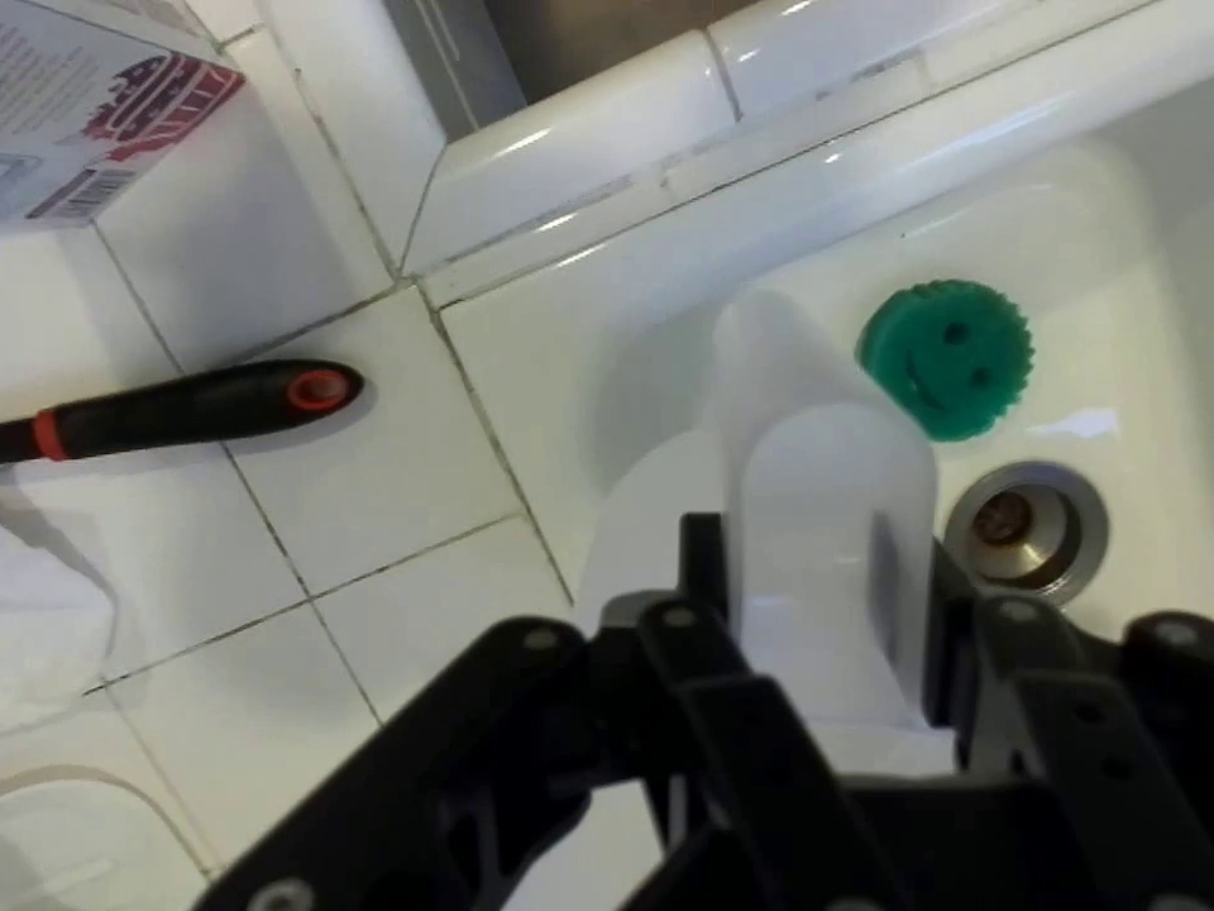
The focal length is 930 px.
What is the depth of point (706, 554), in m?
0.148
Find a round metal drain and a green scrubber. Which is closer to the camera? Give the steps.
Round metal drain: at (1027, 529), depth ≈ 66.7 cm
Green scrubber: at (942, 349), depth ≈ 56.6 cm
Compare the depths: 56.6 < 66.7
Answer: green scrubber
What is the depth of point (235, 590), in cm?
43.3
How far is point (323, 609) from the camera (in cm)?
43.6
